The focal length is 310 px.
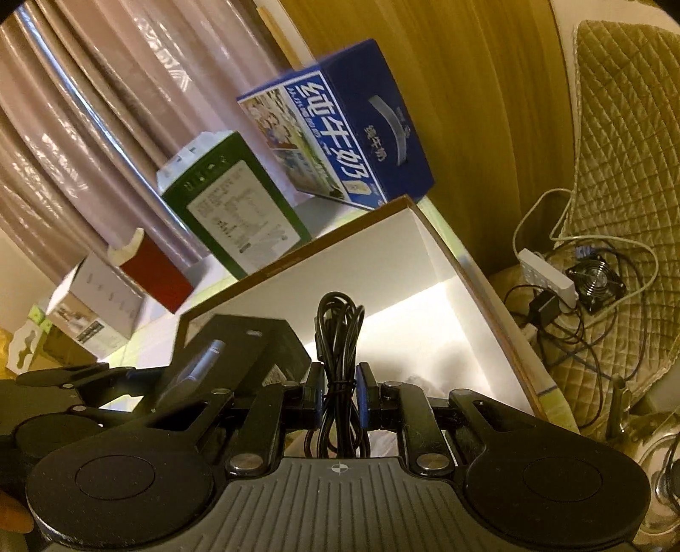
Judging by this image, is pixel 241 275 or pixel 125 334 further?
pixel 125 334

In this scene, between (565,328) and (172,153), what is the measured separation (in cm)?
144.5

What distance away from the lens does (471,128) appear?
0.496 meters

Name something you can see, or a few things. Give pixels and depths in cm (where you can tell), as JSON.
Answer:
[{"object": "power strip", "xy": [548, 272], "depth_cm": 50.3}, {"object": "black box", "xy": [255, 353]}, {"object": "small fan", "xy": [596, 283], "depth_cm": 48.8}]

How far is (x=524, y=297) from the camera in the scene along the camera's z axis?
0.560 m

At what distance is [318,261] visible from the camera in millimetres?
270

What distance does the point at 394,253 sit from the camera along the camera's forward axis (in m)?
0.278

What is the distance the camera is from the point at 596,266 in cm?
50.3

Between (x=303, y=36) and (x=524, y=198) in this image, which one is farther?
(x=524, y=198)

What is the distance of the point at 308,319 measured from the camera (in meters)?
0.318

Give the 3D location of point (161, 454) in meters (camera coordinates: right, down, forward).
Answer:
(-0.037, 0.034, 0.053)

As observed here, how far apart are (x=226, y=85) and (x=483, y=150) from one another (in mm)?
1017

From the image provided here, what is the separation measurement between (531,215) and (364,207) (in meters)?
0.461

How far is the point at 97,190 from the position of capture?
110.7cm

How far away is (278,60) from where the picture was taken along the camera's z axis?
95.5 cm

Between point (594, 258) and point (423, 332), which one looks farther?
point (594, 258)

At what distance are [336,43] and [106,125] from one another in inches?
45.64

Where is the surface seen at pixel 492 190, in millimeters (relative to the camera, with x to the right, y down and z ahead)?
(325, -221, 594)
